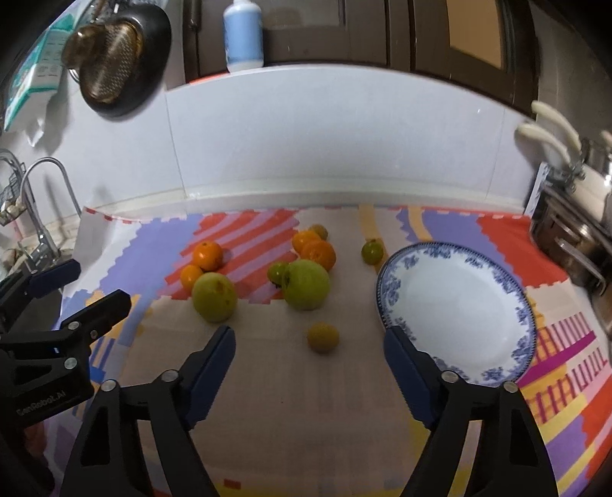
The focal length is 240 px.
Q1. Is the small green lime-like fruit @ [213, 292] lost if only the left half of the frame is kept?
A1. no

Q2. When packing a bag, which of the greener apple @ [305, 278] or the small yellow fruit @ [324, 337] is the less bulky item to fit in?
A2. the small yellow fruit

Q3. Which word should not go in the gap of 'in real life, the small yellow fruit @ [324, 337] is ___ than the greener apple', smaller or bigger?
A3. bigger

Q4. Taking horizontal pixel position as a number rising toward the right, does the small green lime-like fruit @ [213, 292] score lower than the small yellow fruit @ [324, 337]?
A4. yes

